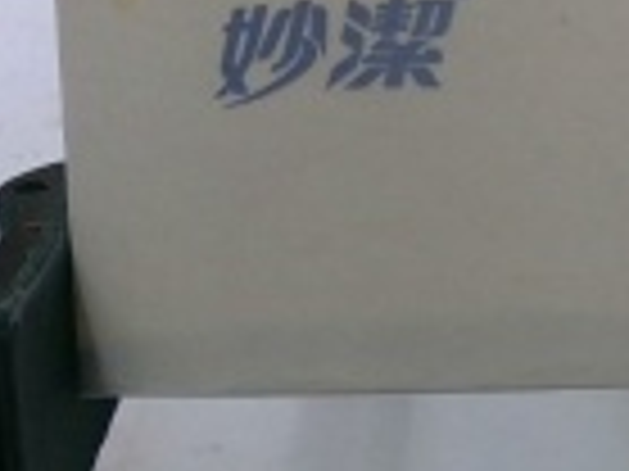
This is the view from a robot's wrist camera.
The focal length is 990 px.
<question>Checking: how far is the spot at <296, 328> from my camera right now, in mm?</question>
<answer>80 mm</answer>
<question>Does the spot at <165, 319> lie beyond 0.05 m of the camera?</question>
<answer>Yes</answer>
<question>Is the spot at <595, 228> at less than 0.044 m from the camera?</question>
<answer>No</answer>
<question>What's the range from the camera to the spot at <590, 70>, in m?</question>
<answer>0.077 m</answer>
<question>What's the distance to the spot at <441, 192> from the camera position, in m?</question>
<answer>0.079 m</answer>
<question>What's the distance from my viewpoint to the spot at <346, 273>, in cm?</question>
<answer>7.9 cm</answer>
